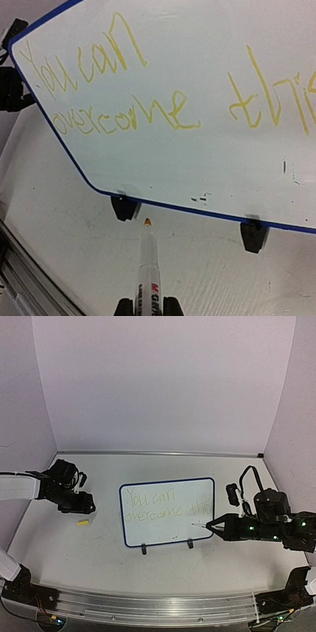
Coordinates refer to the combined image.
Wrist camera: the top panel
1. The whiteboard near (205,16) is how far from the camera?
0.138 metres
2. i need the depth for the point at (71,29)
0.194 metres
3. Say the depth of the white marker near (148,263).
0.112 metres
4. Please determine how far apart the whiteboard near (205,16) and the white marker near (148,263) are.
0.126 metres
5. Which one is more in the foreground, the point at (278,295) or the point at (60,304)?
the point at (278,295)
